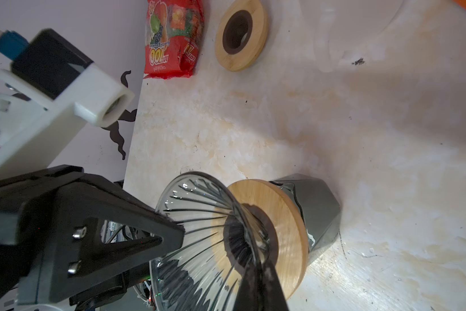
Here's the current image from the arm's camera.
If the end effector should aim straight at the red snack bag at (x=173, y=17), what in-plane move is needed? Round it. Left by 15 cm; up by 15 cm.
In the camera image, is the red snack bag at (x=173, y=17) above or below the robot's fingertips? Above.
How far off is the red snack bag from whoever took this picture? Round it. 35 cm.
